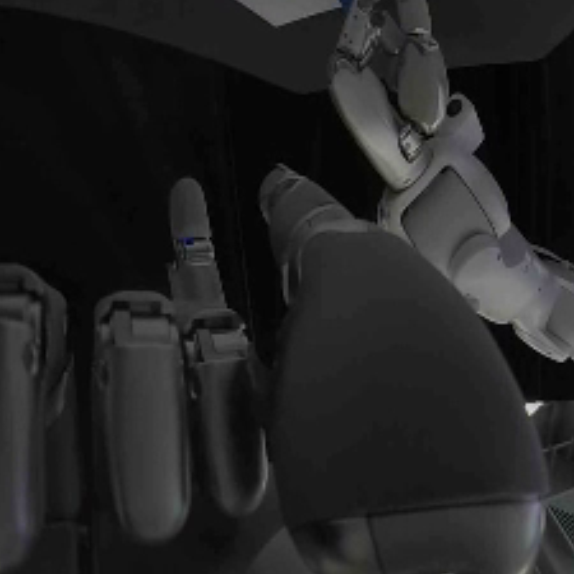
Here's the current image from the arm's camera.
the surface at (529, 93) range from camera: 118 centimeters.
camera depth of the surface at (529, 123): 120 centimeters.
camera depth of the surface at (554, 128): 115 centimeters.
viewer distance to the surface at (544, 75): 114 centimeters.
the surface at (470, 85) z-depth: 126 centimeters.
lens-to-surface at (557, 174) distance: 117 centimeters.
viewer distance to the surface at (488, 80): 125 centimeters.
